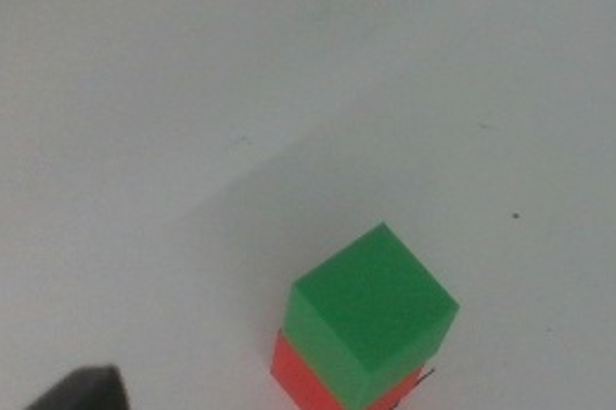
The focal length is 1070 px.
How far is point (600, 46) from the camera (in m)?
0.68
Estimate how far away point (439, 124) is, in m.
0.62
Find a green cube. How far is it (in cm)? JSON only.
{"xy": [370, 306], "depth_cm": 43.9}
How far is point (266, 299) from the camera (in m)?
0.55
